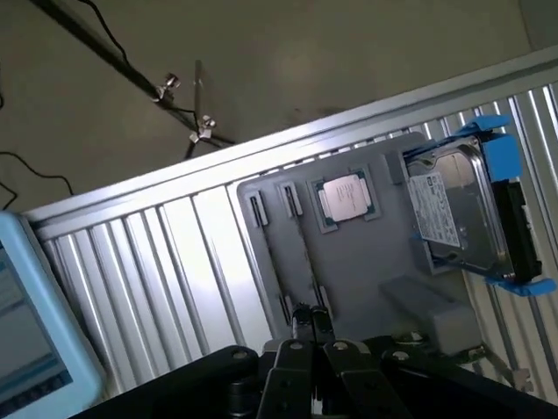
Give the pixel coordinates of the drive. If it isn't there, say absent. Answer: x=459, y=213
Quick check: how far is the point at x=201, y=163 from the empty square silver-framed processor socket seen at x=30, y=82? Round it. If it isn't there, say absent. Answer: absent
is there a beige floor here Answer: yes
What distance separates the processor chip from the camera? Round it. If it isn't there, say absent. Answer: 35 cm
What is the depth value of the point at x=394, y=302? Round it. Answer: 33 cm
